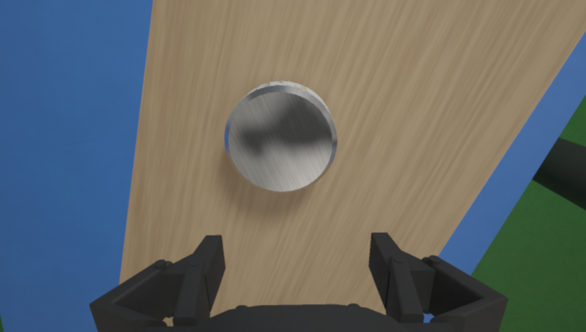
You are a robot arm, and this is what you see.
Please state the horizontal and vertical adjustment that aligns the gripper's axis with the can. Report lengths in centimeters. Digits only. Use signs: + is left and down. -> +1, -4
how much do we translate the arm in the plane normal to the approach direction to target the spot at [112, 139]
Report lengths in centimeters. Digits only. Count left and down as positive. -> +16, -3
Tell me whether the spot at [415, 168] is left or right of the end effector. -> right
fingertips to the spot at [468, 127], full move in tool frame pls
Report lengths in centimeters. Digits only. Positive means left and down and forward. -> -14, -4, +11
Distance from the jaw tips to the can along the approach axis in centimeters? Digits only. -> 8
